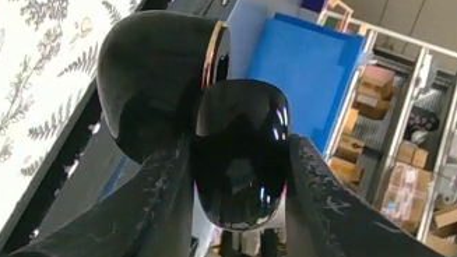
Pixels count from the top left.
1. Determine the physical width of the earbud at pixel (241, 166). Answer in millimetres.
21
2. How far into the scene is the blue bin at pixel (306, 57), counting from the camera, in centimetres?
68
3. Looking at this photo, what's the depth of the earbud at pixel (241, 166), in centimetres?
13
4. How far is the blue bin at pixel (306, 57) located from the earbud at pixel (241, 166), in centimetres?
56
